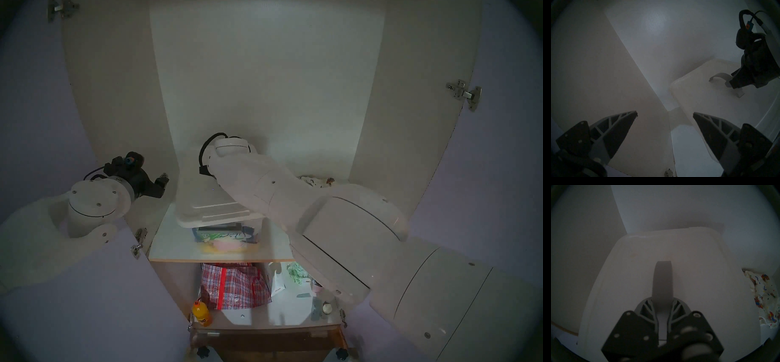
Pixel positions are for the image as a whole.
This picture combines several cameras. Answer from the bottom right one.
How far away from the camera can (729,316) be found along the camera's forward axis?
11.0 centimetres

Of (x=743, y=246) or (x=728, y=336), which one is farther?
(x=743, y=246)

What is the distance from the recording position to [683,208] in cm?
31.6

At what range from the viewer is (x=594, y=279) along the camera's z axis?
1.037 ft

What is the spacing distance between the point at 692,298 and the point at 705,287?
3.0 cm

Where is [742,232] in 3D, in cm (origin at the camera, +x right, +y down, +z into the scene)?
(34.4, -17.5, 31.3)

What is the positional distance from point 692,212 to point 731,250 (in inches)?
10.60

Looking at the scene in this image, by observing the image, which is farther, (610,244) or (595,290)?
(610,244)

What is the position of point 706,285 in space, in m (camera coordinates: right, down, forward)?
(0.071, 0.022, 0.141)

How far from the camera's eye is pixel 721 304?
122 mm

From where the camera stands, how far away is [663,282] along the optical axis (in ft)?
0.333

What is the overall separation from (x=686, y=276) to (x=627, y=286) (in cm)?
10.7

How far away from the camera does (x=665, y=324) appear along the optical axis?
0.325 ft

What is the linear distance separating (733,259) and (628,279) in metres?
0.217

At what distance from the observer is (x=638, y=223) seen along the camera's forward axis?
40.9cm

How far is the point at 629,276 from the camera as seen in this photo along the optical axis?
164 millimetres

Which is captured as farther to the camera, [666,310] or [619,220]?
[619,220]
